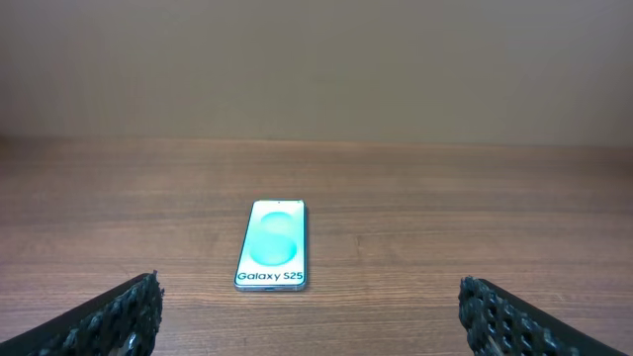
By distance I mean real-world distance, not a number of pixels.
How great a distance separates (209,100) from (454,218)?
0.451 meters

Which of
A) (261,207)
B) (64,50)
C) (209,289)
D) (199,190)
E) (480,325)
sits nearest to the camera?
(480,325)

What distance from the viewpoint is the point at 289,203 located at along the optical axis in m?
0.418

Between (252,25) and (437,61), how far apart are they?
322mm

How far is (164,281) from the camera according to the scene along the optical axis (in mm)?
311

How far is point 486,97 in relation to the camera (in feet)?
1.963

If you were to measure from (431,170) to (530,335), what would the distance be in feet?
1.614

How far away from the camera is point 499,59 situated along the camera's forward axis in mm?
564

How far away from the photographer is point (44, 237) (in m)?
0.357

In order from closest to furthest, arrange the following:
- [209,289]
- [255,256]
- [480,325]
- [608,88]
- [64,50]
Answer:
1. [480,325]
2. [209,289]
3. [255,256]
4. [64,50]
5. [608,88]

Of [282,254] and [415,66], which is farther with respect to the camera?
[415,66]

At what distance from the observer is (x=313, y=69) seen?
1.833 feet

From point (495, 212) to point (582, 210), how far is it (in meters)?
0.134

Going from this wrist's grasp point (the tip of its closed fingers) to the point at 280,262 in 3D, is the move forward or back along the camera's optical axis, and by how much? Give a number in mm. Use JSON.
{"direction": "forward", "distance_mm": 233}

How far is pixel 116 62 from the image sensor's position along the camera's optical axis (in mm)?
539

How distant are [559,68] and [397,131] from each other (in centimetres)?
30.7

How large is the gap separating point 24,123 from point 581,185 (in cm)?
97.5

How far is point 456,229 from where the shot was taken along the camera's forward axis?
400 millimetres

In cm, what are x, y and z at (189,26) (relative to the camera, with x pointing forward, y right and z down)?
(51.6, -20.7, -24.8)

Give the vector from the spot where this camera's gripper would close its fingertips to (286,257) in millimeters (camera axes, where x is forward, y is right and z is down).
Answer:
(240, -31, 48)

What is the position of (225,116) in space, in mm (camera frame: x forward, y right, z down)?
(595, -171, -116)

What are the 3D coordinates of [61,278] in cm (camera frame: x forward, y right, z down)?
(31.0, -24.9, 9.7)

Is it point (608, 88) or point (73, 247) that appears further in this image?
point (608, 88)

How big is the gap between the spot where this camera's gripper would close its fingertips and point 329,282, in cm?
23.5

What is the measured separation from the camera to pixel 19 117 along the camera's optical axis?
22.77 inches

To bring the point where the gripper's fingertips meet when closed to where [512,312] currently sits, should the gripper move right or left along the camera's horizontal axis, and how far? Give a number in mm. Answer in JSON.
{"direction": "right", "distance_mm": 47}
